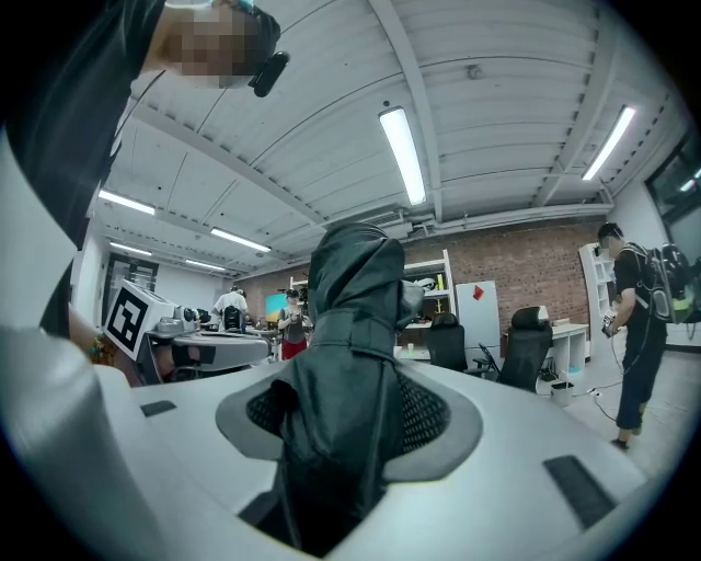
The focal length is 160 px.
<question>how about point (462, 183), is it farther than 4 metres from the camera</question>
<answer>No</answer>
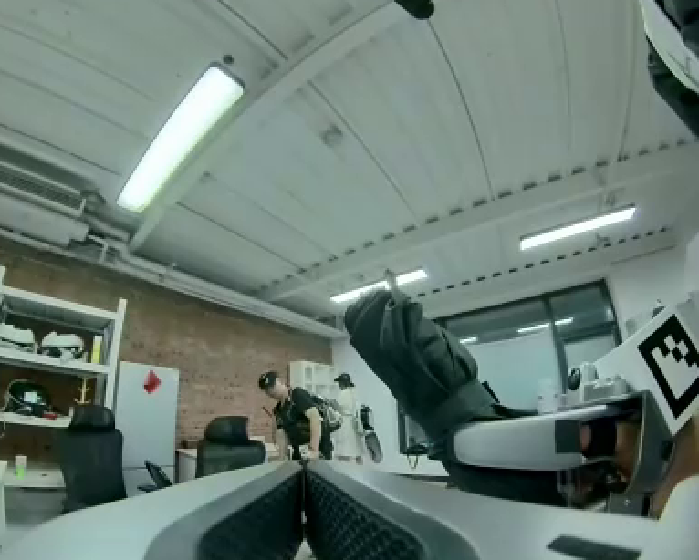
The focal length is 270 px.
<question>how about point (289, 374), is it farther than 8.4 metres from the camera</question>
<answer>No</answer>
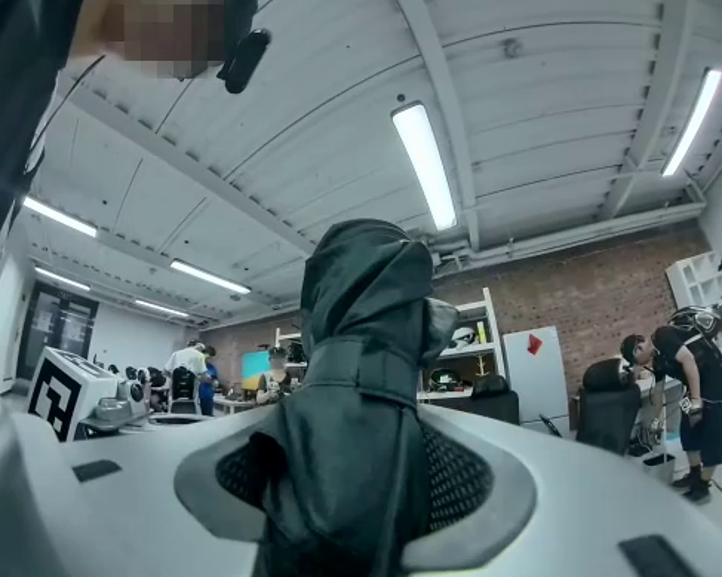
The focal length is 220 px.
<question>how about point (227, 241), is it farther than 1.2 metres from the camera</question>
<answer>Yes</answer>
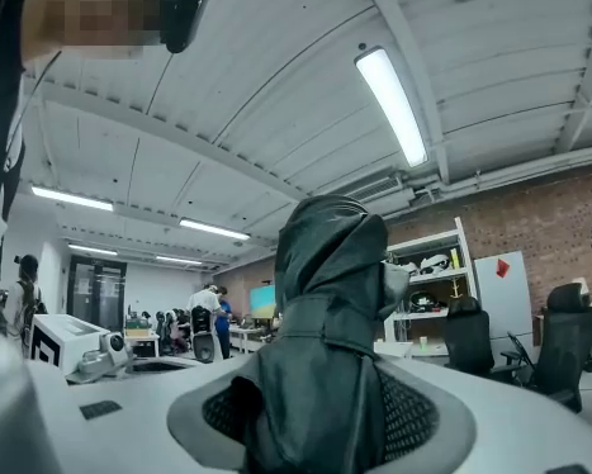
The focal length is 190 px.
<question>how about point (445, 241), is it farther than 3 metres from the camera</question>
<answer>No</answer>
